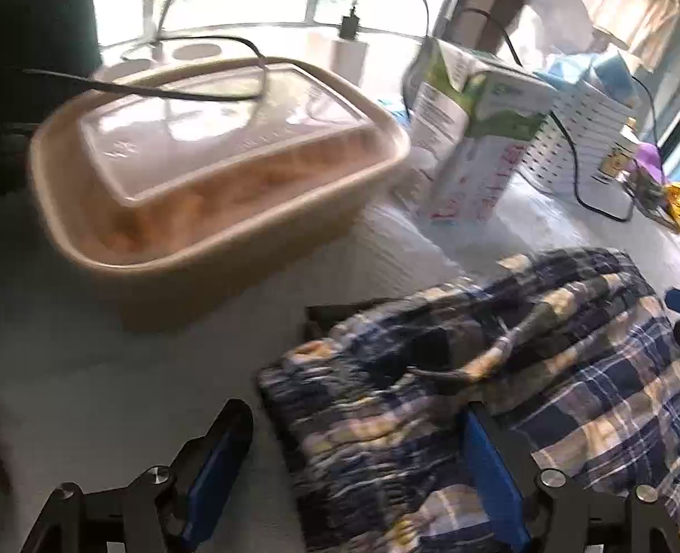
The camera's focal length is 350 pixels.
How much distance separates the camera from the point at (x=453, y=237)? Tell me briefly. About 0.206 meters.
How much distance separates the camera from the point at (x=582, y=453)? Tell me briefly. About 0.088 meters.
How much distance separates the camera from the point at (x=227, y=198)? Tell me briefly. About 0.110 meters.
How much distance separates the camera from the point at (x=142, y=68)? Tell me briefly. About 0.143 meters.
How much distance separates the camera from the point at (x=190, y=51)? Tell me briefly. About 0.160 meters.
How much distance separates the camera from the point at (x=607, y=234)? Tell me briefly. About 0.263 meters.
